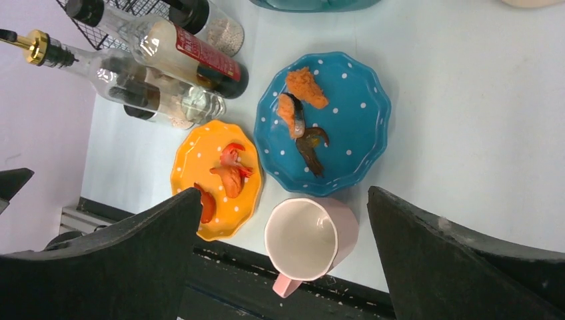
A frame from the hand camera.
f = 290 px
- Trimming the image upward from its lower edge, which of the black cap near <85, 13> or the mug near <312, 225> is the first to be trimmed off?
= the mug
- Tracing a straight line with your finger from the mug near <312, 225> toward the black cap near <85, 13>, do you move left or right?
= left
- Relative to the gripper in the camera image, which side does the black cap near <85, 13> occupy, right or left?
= left
